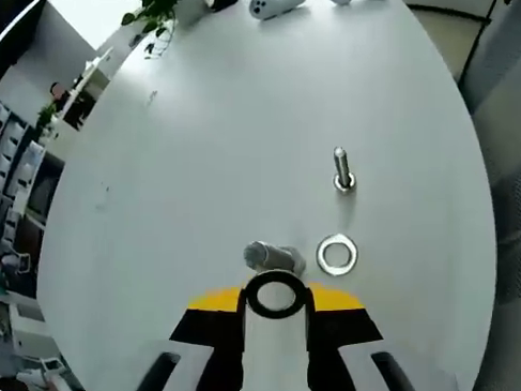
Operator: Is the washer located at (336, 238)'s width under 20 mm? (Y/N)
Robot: N.
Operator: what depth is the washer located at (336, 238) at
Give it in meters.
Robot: 0.191 m.
